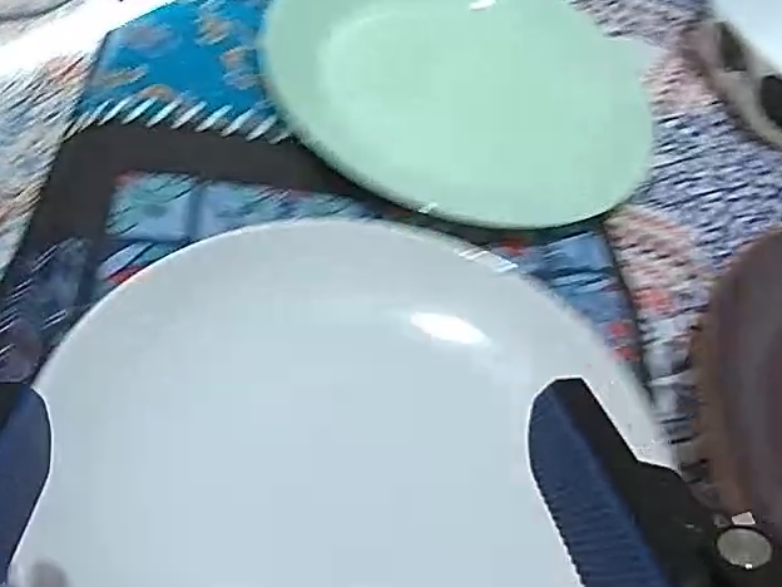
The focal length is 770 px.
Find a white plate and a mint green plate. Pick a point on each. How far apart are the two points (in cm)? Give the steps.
White plate: pixel (293, 572), depth ≈ 19.0 cm
Mint green plate: pixel (454, 84), depth ≈ 33.8 cm
Gap in the image plane ≈ 16.7 cm
Depth gap = 33.8 - 19.0 = 14.8 cm
Total distance = √(gap in the image plane² + depth gap²) = √(16.7² + 14.8²) = 22.3 cm
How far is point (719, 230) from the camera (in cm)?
27.5
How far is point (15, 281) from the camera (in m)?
0.25
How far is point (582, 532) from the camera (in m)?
0.09
